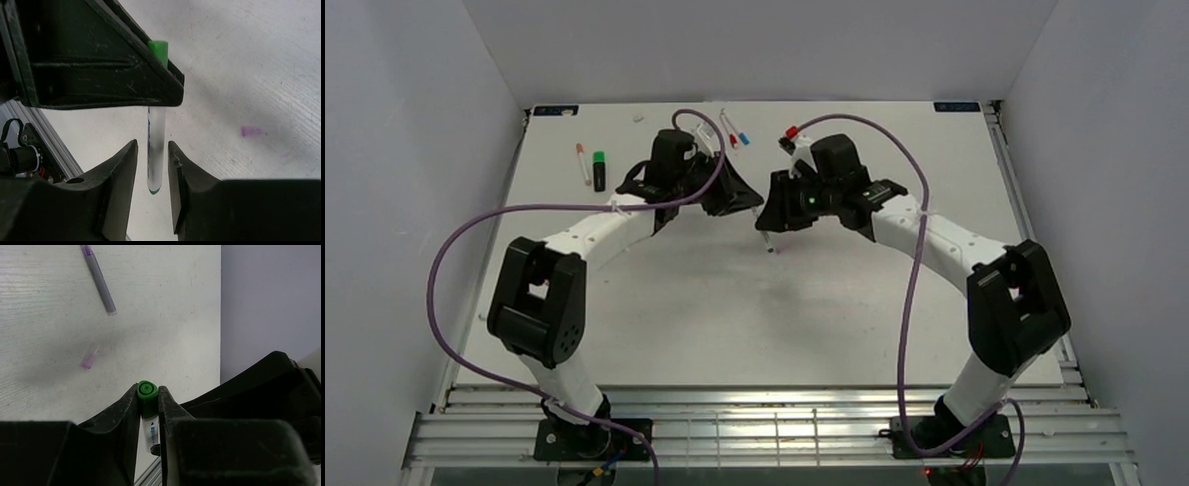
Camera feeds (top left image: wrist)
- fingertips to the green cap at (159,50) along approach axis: 2.4 centimeters
